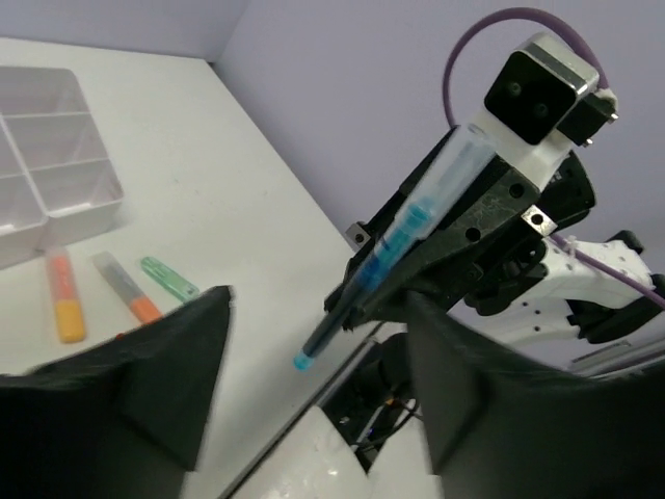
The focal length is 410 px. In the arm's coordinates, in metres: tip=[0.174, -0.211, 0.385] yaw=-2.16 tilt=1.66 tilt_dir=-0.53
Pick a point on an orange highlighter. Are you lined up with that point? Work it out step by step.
Orange highlighter: pixel (70, 322)
Going straight down, the gripper lands: below the image
Gap right in the image ≈ -0.066 m
Gap up in the image ≈ 0.157 m
Image right, in the arm's axes = (cos(yaw), sin(yaw)) = (cos(-2.16), sin(-2.16)) = (-0.556, -0.831)
Image up, in the arm's axes = (-sin(yaw), cos(yaw)) = (0.831, -0.556)
Move = gap right × image right + gap up × image up = -0.066 × (-0.556, -0.831) + 0.157 × (0.831, -0.556) = (0.167, -0.032) m
Target = tip + move = (0.174, -0.211) + (0.167, -0.032) = (0.341, -0.243) m
Length of the move = √(0.167² + (-0.032)²) = 0.170 m
Lined up (within 0.02 m)? 0.170 ≥ 0.02, so no
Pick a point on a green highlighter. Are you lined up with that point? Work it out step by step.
Green highlighter: pixel (164, 276)
Going straight down, the gripper lands: below the image
Gap right in the image ≈ 0.005 m
Gap up in the image ≈ 0.266 m
Image right, in the arm's axes = (cos(yaw), sin(yaw)) = (cos(-2.16), sin(-2.16)) = (-0.556, -0.831)
Image up, in the arm's axes = (-sin(yaw), cos(yaw)) = (0.831, -0.556)
Move = gap right × image right + gap up × image up = 0.005 × (-0.556, -0.831) + 0.266 × (0.831, -0.556) = (0.218, -0.152) m
Target = tip + move = (0.174, -0.211) + (0.218, -0.152) = (0.392, -0.363) m
Length of the move = √(0.218² + (-0.152)²) = 0.266 m
Lined up (within 0.02 m)? 0.266 ≥ 0.02, so no
